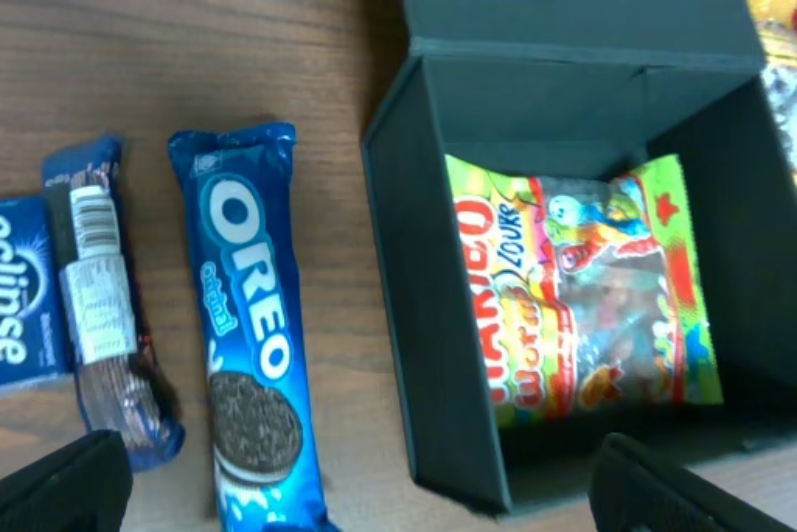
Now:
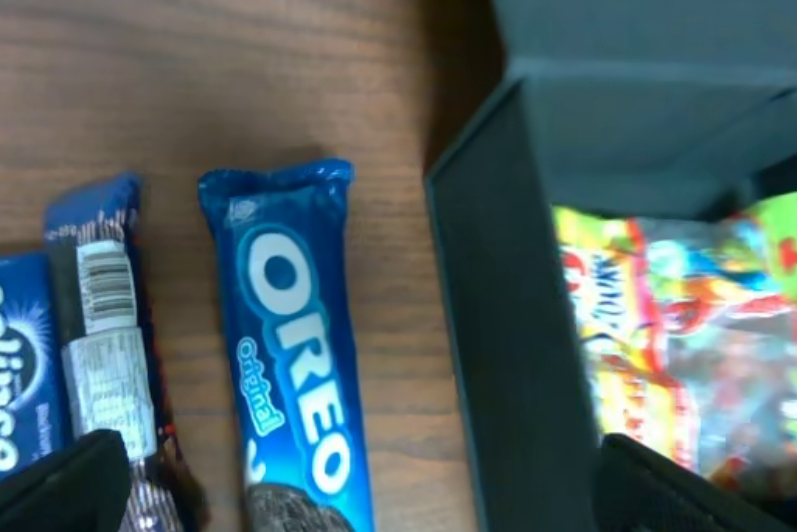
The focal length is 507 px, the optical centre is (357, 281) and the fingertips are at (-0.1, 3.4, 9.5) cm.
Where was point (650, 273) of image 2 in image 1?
[548, 221]
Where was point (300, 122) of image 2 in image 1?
[257, 95]
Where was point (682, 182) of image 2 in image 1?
[584, 148]
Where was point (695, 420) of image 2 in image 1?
[577, 336]
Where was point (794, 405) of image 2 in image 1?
[662, 326]
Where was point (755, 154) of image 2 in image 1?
[639, 123]
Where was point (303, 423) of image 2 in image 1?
[252, 325]
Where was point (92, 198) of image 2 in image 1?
[81, 154]
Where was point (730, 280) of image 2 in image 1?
[613, 226]
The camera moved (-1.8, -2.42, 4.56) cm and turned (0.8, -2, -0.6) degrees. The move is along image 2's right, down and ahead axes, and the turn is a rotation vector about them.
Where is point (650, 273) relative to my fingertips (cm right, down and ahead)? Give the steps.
In image 1: (548, 221)
Lens distortion: small
With the camera's turn undone = (548, 221) rotated by (-0.8, 2, 0.6) degrees = (569, 230)
Parallax in x = 569 - 650 = -81 px
Pixels from centre = 569 - 357 = 212 px
Depth = (focal length * move right - pixels from centre * move ahead) / parallax = (507 * (-1.8) - 212 * 4.56) / (-81) = (-912.6 - 966.72) / (-81) = -1879.32 / (-81) = 23.2 cm
Right of the camera ≈ 13.6 cm
Down from the camera ≈ -0.4 cm
Offset = (right, down, depth) - fingertips = (13.6, -0.4, 23.2) - (-0.1, 3.4, 9.5) = (13.7, -3.8, 13.7) cm
Would the fingertips close on that exact spot? no
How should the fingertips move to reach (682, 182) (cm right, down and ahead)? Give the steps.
In image 1: (584, 148)
Lens distortion: small
With the camera's turn undone = (584, 148) rotated by (-0.8, 2, 0.6) degrees = (606, 156)
Parallax in x = 606 - 682 = -76 px
Pixels from centre = 606 - 357 = 249 px
Depth = (focal length * move right - pixels from centre * move ahead) / parallax = (507 * (-1.8) - 249 * 4.56) / (-76) = (-912.6 - 1135.44) / (-76) = -2048.04 / (-76) = 26.9 cm
Right of the camera ≈ 17.5 cm
Down from the camera ≈ -5.3 cm
Offset = (right, down, depth) - fingertips = (17.5, -5.3, 26.9) - (-0.1, 3.4, 9.5) = (17.6, -8.7, 17.4) cm
Would the fingertips close on that exact spot? no
